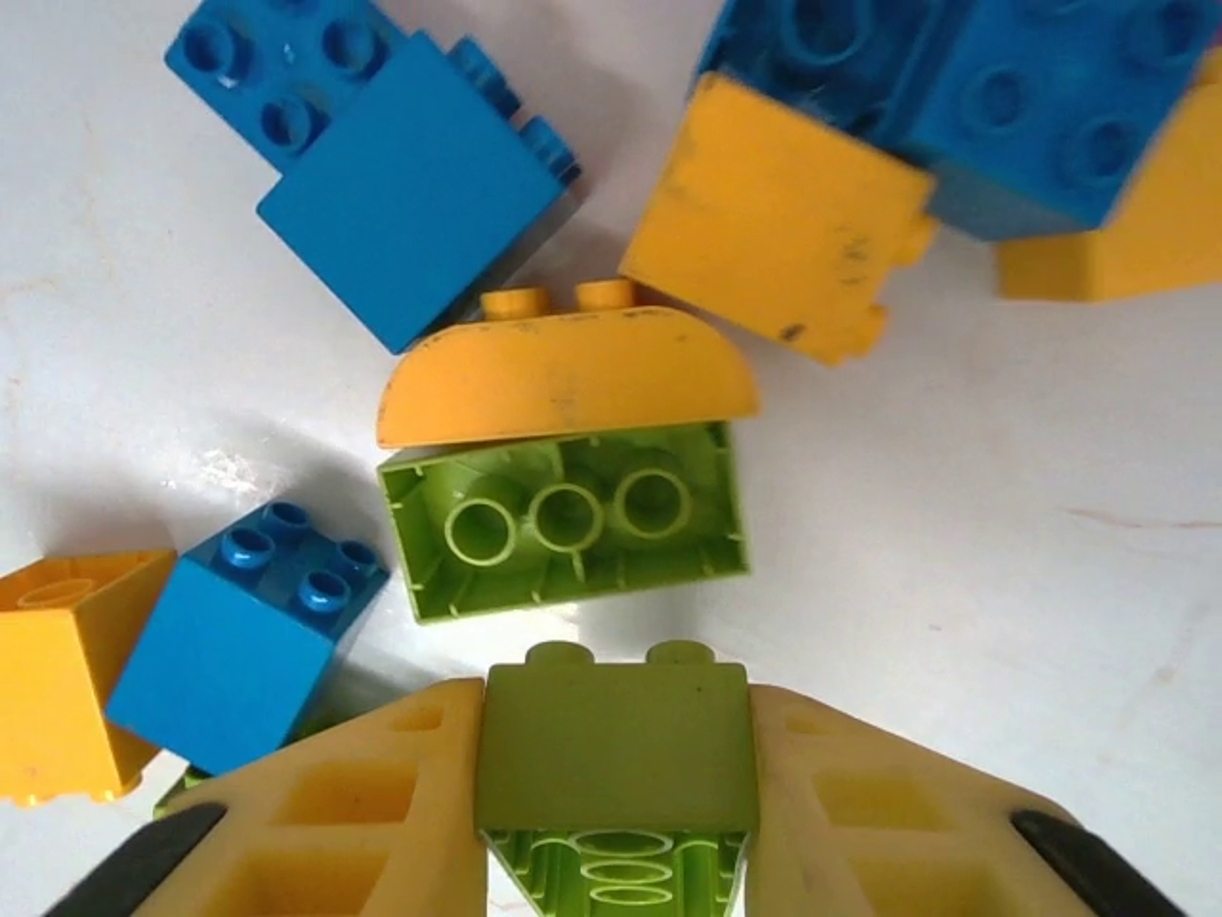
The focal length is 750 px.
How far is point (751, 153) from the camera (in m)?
0.112
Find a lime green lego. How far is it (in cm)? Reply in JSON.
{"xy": [566, 516], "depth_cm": 14.1}
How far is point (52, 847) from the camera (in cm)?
18.5
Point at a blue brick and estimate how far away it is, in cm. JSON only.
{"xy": [256, 610], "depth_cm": 13.2}
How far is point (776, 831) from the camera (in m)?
0.061
